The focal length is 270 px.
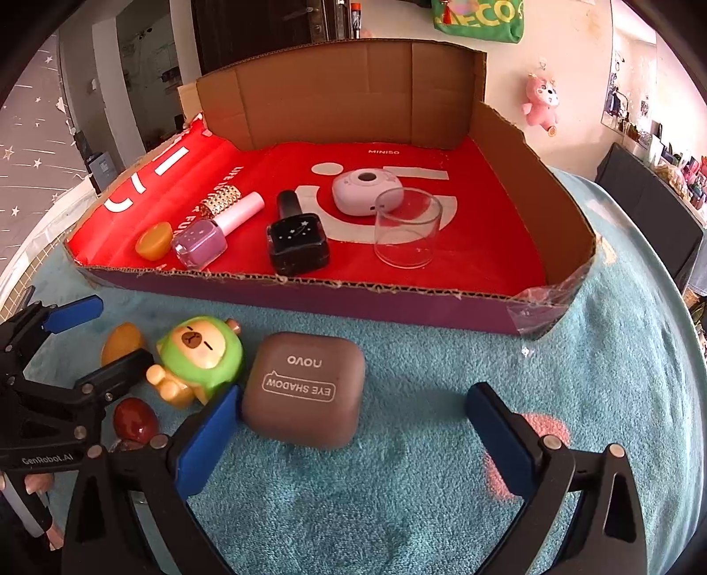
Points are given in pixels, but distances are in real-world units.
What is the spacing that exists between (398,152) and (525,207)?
187 millimetres

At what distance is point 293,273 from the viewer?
154mm

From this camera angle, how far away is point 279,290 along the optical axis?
0.367ft

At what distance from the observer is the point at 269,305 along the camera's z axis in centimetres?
13.8

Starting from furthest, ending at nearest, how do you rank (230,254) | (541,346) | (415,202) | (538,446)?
(230,254), (415,202), (541,346), (538,446)

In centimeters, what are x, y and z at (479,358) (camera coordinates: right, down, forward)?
(6.2, 2.5, 12.2)

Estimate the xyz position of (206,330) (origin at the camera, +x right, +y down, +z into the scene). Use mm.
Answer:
(-65, 10, 106)

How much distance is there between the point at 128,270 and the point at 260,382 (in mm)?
112

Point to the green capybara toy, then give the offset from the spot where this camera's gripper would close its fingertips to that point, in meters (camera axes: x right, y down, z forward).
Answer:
[201, 356], offset (-0.064, -0.016, -0.031)

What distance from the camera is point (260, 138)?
295 millimetres

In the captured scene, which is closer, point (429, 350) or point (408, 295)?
point (408, 295)

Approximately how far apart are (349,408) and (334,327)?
0.162 ft

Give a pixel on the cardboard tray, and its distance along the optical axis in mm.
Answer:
[397, 301], 105 mm

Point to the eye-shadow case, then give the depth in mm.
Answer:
[305, 389], 100 mm

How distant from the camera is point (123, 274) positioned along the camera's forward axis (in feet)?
0.408

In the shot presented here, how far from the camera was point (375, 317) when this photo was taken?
5.13 inches

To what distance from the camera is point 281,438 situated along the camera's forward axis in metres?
0.095

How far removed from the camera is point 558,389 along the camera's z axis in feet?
0.344

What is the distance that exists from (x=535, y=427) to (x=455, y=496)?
50 millimetres
